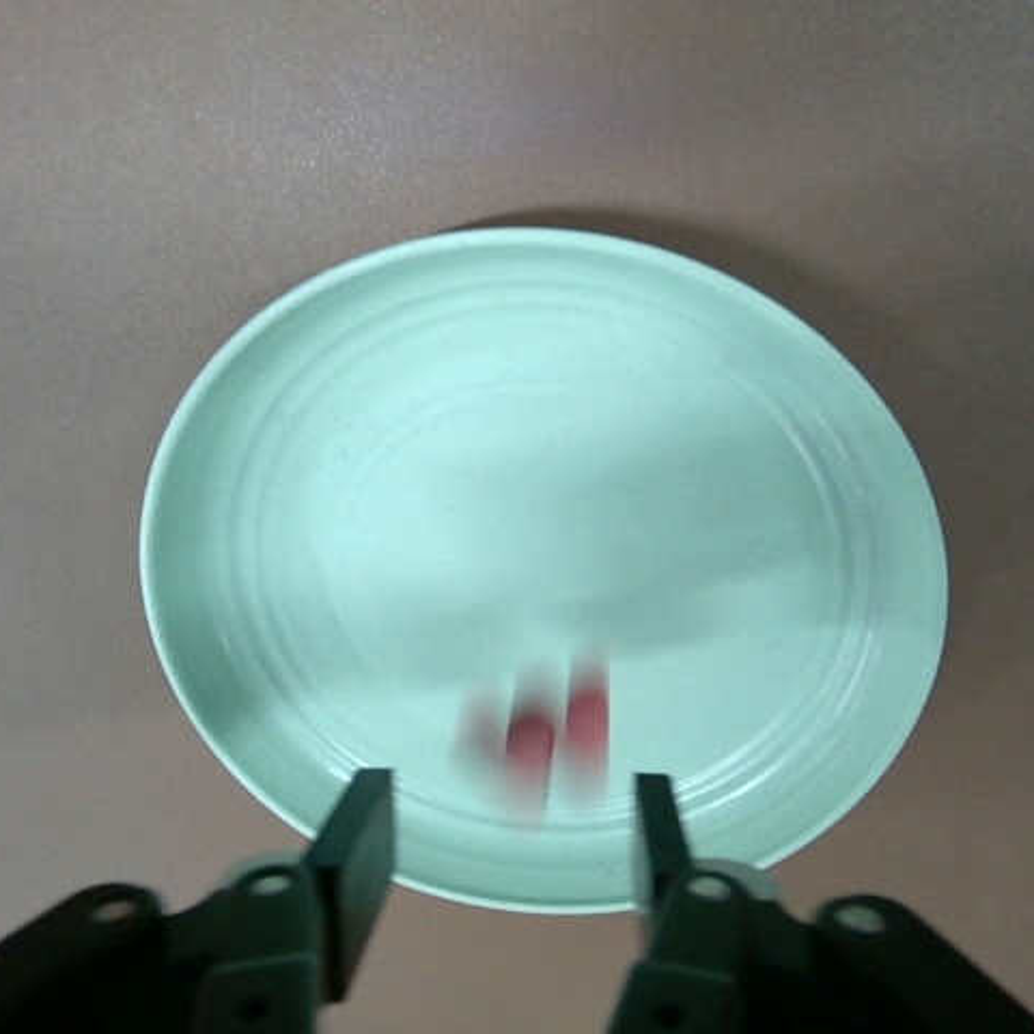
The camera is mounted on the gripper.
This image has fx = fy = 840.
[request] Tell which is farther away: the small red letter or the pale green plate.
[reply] small red letter
